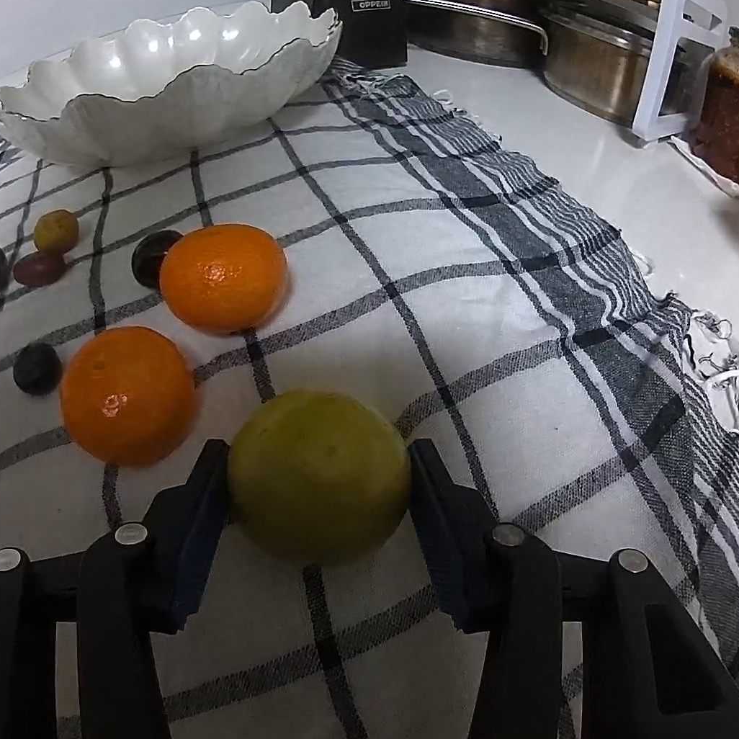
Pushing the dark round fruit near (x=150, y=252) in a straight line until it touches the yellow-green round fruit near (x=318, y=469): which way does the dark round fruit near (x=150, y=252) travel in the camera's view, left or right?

Right

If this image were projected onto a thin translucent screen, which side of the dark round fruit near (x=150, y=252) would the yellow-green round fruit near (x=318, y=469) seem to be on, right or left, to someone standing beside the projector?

Right

